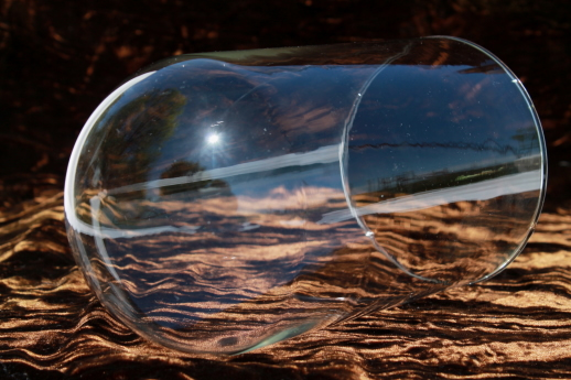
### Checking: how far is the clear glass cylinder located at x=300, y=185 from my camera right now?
211 mm

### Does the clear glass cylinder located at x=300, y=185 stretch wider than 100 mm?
no

